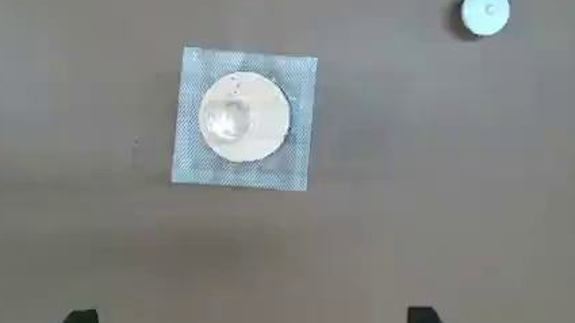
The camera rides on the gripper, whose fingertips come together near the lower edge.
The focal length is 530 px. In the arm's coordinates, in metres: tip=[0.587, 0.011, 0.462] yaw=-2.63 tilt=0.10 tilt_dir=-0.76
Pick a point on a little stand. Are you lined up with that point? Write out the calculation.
Little stand: at (245, 118)
Going straight down, the gripper lands at: (290, 180)
Offset right in the image ≈ -0.040 m
Offset up in the image ≈ 0.058 m
Image right, in the arm's axes = (cos(yaw), sin(yaw)) = (cos(-2.63), sin(-2.63)) = (-0.872, -0.490)
Image up, in the arm's axes = (-sin(yaw), cos(yaw)) = (0.490, -0.872)
Move = offset right * image right + offset up * image up = -0.040 * (-0.872, -0.490) + 0.058 * (0.490, -0.872) = (0.063, -0.031) m
Target = tip + move = (0.587, 0.011) + (0.063, -0.031) = (0.650, -0.020) m
Distance to move = sqrt(0.063^2 + (-0.031)^2) = 0.070 m
Lined up (within 0.02 m)? 0.070 >= 0.02, so no
